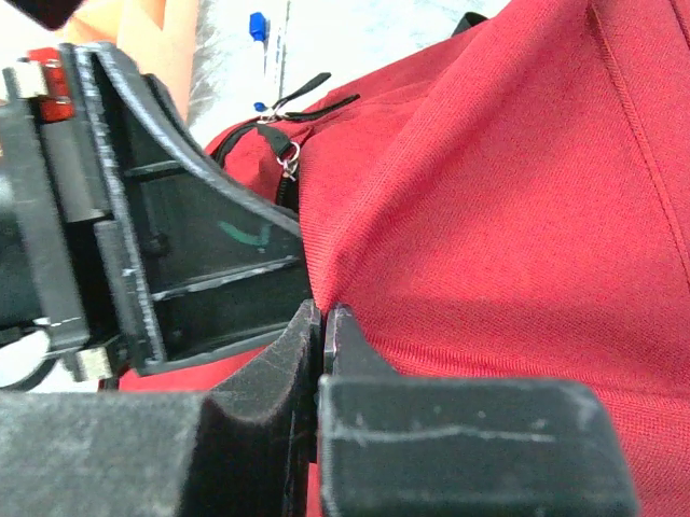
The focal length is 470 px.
1. Quick check: how far is the surface at [563, 263] from the surface at [137, 99]?
Options: 15.3cm | 30.2cm
15.3cm
2. Estimate the camera's range to the surface at [290, 486].
Options: 18.9cm | 32.8cm | 6.3cm | 10.9cm
6.3cm
3. What's the 3D distance the surface at [26, 361] to the surface at [290, 486]?
Options: 32.1cm | 46.0cm
46.0cm
4. Estimate depth: the surface at [563, 263].
Options: 33.3cm | 17.1cm
17.1cm
5. Depth difference? the surface at [26, 361] vs. the surface at [464, 120].
Options: 57.0cm | 38.4cm | 25.9cm | 84.7cm
25.9cm
6. Which has more distance from the camera: the surface at [137, 99] or the surface at [202, 296]?
Options: the surface at [202, 296] | the surface at [137, 99]
the surface at [202, 296]
7. depth from camera for the surface at [345, 224]
Options: 8.7cm | 5.1cm | 15.0cm | 25.8cm
15.0cm
